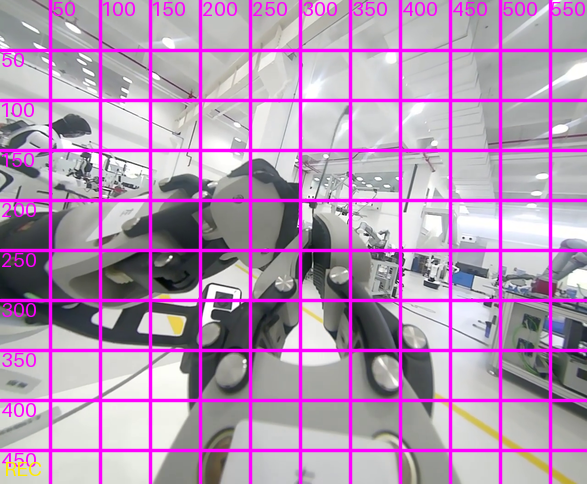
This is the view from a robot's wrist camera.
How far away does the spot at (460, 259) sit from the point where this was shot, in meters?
6.59 meters
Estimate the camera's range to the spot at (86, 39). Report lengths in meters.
5.12 meters
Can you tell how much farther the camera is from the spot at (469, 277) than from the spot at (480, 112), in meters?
2.18 meters
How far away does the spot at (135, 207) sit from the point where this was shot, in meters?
0.12 meters
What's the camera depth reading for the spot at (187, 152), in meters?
6.75 meters
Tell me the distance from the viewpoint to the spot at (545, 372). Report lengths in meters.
2.04 meters
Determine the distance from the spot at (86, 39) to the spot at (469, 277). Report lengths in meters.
12.40 meters
